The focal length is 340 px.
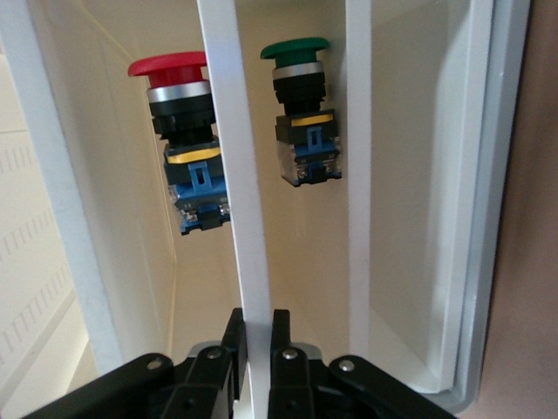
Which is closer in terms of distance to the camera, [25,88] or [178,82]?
[25,88]

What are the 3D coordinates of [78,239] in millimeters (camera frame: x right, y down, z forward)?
(-86, 11, 141)

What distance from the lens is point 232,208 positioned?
130mm

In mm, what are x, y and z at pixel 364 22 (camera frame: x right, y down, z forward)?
(39, -89, 156)

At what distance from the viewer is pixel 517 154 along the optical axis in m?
0.182

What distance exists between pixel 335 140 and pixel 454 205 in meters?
0.083

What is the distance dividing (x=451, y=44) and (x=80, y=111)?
194 millimetres

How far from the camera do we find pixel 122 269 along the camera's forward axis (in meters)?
0.186

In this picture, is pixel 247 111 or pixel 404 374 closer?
pixel 247 111

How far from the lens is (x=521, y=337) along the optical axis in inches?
7.56

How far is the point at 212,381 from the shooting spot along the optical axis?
0.322ft

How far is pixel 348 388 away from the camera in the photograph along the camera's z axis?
10.4cm

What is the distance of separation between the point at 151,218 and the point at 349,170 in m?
0.197

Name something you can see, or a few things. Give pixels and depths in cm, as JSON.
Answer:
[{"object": "drawer", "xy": [418, 175], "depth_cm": 23.2}, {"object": "green cap", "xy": [296, 51], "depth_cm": 17.7}, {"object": "button", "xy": [179, 113], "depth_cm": 15.3}]

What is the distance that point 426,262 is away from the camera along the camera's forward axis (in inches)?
9.31

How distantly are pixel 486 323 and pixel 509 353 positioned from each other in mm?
20

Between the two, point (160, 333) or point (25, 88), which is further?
point (160, 333)

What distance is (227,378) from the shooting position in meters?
0.106
